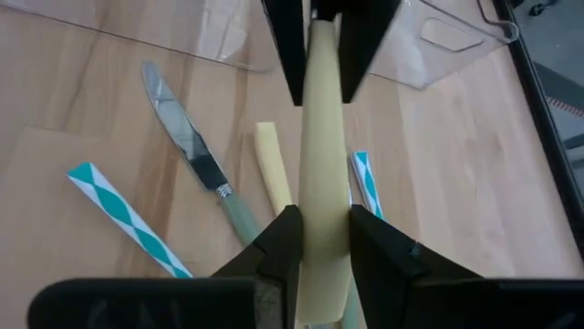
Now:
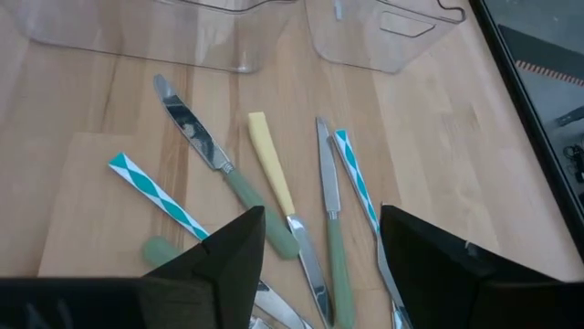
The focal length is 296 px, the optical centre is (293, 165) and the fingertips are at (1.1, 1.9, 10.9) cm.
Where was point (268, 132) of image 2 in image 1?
[278, 147]
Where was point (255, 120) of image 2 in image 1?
[263, 132]
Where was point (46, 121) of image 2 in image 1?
out of view
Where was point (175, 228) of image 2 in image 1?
[150, 267]
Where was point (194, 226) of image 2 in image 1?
[175, 265]
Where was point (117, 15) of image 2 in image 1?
out of view
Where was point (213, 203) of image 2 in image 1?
[201, 235]
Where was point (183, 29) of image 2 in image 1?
[186, 11]
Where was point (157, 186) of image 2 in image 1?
[131, 211]
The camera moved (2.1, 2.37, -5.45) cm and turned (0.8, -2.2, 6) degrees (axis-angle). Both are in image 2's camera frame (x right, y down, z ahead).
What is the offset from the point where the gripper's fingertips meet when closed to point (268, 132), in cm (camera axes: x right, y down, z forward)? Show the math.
Same point in image 1: (278, 147)
Lens distortion: small
Without the rotation = (278, 147) rotated by (-0.8, 2.2, -6) degrees = (288, 152)
Parallax in x = 288 − 268 = 20 px
Pixels from centre = 288 − 293 = -5 px
Depth = (focal length × move right − pixels from centre × move ahead) / parallax = (296 × 2.1 − (-5) × (-5.45)) / 20 = (621.6 − 27.25) / 20 = 594.35 / 20 = 29.7 cm
Right of the camera = (x − centre x) × depth / focal length = (268 − 293) × 29.7 / 296 = -2.5 cm
Down from the camera = (y − centre y) × depth / focal length = (132 − 165) × 29.7 / 296 = -3.3 cm
Offset = (right, down, depth) − fingertips = (-2.5, -3.3, 29.7) − (1.1, 1.9, 10.9) = (-3.6, -5.2, 18.8) cm
Would closing now pinch that exact spot? no
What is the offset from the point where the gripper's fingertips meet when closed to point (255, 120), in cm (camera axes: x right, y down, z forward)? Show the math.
Same point in image 1: (263, 132)
Lens distortion: small
Without the rotation = (263, 132) rotated by (-0.8, 2.2, -6) degrees = (271, 139)
Parallax in y = 139 − 120 = 19 px
Pixels from centre = 139 − 165 = -26 px
Depth = (focal length × move down − pixels from centre × move ahead) / parallax = (296 × 2.37 − (-26) × (-5.45)) / 19 = (701.52 − 141.7) / 19 = 559.82 / 19 = 29.5 cm
Right of the camera = (x − centre x) × depth / focal length = (255 − 293) × 29.5 / 296 = -3.8 cm
Down from the camera = (y − centre y) × depth / focal length = (120 − 165) × 29.5 / 296 = -4.5 cm
Offset = (right, down, depth) − fingertips = (-3.8, -4.5, 29.5) − (1.1, 1.9, 10.9) = (-4.9, -6.4, 18.6) cm
Would closing now pinch that exact spot? no
